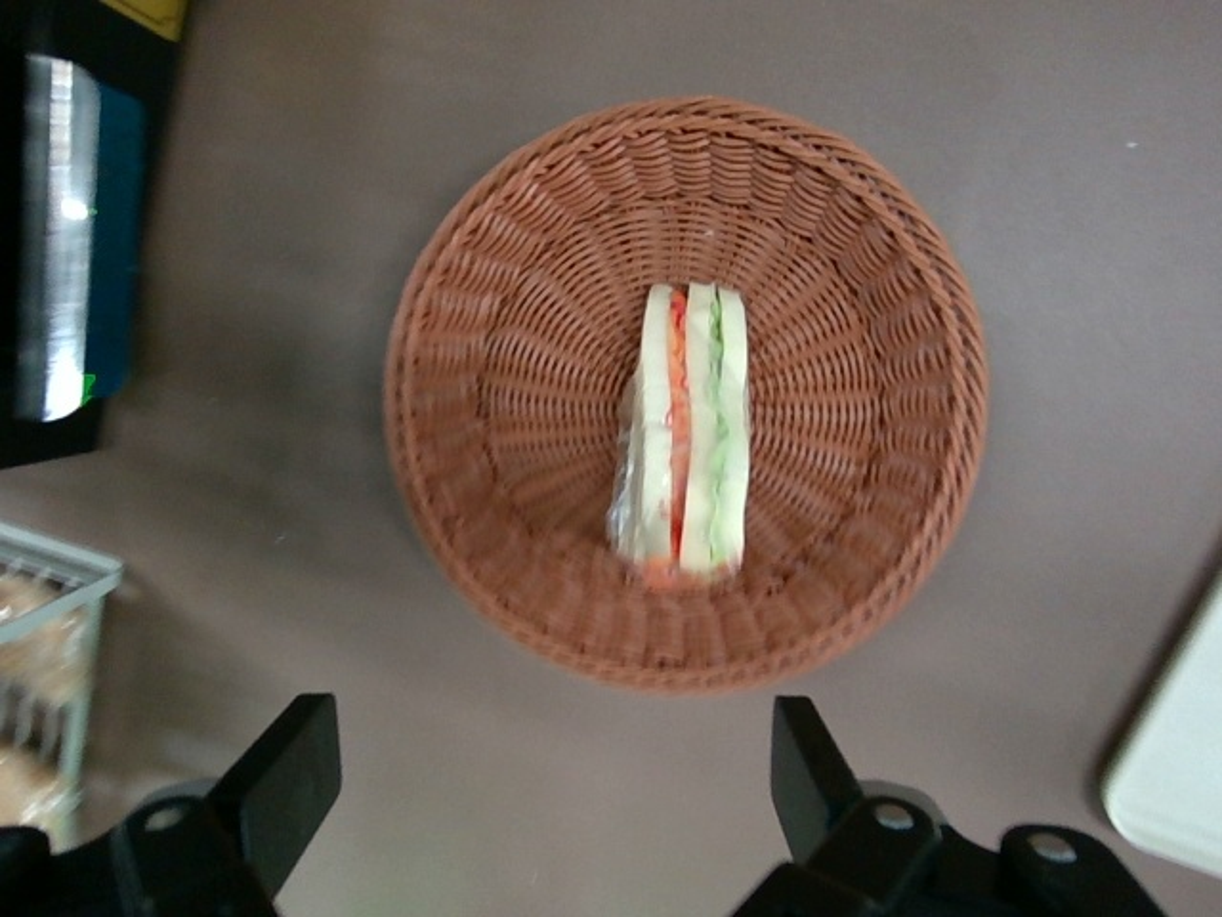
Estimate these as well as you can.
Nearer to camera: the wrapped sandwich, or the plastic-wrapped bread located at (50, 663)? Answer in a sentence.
The closer one is the wrapped sandwich.

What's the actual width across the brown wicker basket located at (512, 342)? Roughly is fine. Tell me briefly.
The brown wicker basket located at (512, 342): about 11 inches.

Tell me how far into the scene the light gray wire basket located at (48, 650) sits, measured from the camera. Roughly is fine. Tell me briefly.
18 inches or so.

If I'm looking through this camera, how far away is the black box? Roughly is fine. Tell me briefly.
Around 12 inches.

